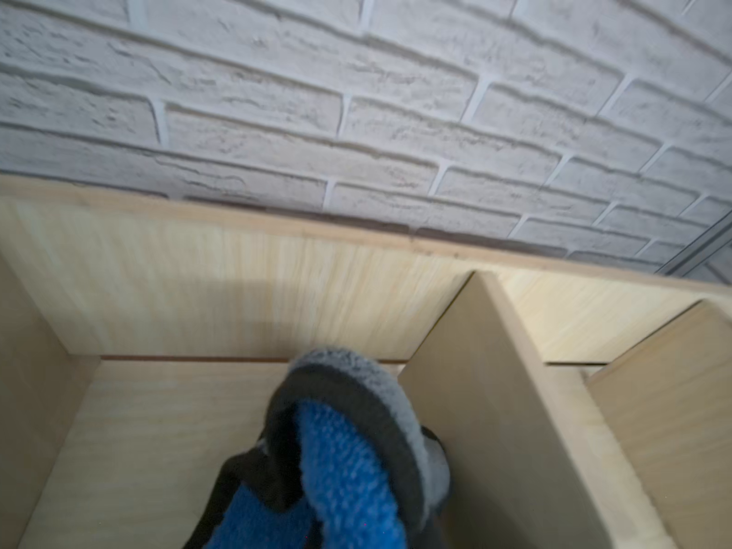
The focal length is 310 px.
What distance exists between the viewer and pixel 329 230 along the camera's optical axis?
0.461 feet

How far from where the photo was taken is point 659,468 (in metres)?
0.22

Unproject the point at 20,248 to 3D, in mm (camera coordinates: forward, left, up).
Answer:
(122, 132, 9)

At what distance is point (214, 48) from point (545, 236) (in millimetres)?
493

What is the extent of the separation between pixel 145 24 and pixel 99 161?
0.457 ft

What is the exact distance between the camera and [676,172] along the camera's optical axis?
43.7 centimetres

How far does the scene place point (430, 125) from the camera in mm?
357

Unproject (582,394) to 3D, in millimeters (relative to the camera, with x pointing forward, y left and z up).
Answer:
(266, -194, -100)

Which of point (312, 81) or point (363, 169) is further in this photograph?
point (363, 169)

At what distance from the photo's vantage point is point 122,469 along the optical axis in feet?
0.53

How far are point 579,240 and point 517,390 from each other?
1.619 ft

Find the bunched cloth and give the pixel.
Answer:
[348, 455]

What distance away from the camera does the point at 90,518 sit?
0.479 ft

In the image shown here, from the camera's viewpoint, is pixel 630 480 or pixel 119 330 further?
pixel 630 480

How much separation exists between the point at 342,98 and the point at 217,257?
250 mm

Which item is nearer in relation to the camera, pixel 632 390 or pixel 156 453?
pixel 156 453

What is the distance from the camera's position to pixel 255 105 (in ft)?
1.02

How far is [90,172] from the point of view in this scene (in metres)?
0.33
